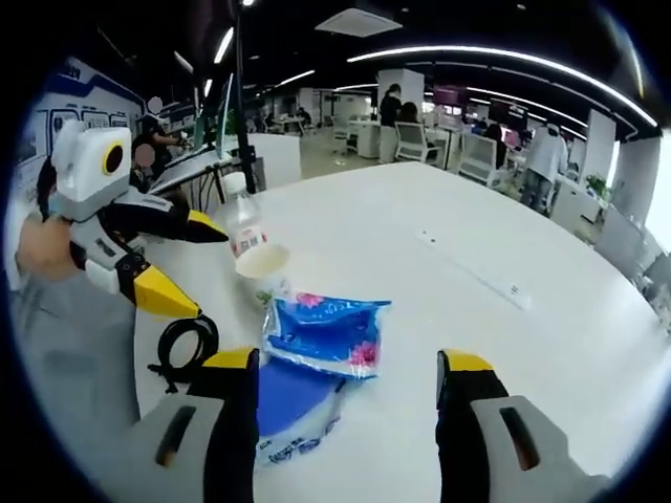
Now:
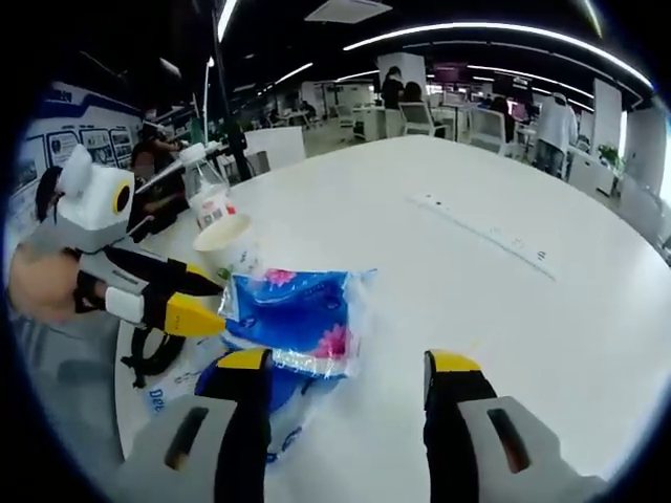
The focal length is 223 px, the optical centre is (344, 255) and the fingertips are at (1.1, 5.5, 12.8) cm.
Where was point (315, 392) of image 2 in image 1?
[348, 390]
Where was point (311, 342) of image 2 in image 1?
[345, 353]
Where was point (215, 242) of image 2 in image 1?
[258, 271]
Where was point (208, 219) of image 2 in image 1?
[244, 244]
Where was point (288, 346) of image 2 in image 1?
[325, 355]
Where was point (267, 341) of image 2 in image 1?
[306, 352]
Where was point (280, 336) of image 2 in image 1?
[318, 349]
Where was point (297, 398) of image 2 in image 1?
[332, 395]
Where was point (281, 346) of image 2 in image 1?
[319, 356]
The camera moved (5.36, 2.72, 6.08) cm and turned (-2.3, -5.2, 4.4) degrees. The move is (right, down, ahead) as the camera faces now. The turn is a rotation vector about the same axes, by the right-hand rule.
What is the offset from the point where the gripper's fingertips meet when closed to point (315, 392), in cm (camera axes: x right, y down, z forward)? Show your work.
Same point in image 1: (348, 390)
Lens distortion: too large to triangulate
Depth by eye ≈ 14.5 cm
Right of the camera ≈ -2.3 cm
Down from the camera ≈ 10.5 cm
From the fingertips = (right, down, depth) − fingertips = (-2.3, 10.5, 14.5) − (1.1, 5.5, 12.8) = (-3.4, 5.0, 1.7) cm
If I closed now, would that point be between the fingertips? no
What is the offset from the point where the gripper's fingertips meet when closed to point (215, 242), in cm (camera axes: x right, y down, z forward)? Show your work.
Same point in image 1: (258, 271)
Lens distortion: too large to triangulate
Depth by eye ≈ 20.8 cm
Right of the camera ≈ -13.8 cm
Down from the camera ≈ -1.3 cm
From the fingertips = (right, down, depth) − fingertips = (-13.8, -1.3, 20.8) − (1.1, 5.5, 12.8) = (-14.9, -6.8, 8.0) cm
If I closed now, would that point be between the fingertips? no
